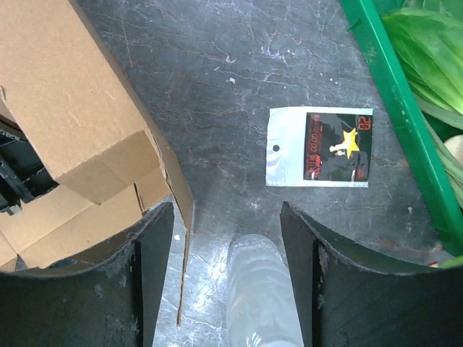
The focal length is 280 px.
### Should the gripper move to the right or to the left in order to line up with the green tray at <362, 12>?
right

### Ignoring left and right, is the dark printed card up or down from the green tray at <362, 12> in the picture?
down

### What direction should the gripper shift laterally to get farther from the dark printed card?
left

